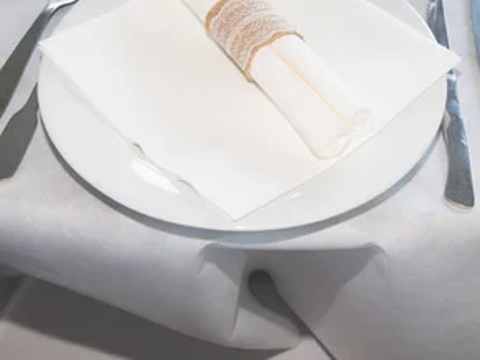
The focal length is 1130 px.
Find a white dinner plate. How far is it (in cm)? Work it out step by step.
Position in the image: (182, 200)
Edge pixels: (43, 124), (432, 137)
Apparent size = sqrt((432 - 43)^2 + (137 - 124)^2) = 389 px
Real size: about 24.9 cm
Depth = focal length * real size / apparent size = 1130 * 24.9 / 389 = 72.3 cm
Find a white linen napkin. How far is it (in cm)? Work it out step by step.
Position in the image: (216, 96)
Edge pixels: (78, 93), (451, 53)
Apparent size = sqrt((451 - 78)^2 + (93 - 53)^2) = 375 px
Real size: about 25.7 cm
Depth = focal length * real size / apparent size = 1130 * 25.7 / 375 = 77.4 cm
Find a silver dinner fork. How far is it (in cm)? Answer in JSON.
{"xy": [25, 118], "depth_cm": 77.9}
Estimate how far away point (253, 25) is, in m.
0.773
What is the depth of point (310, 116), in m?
0.727
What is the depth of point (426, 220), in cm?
73.7
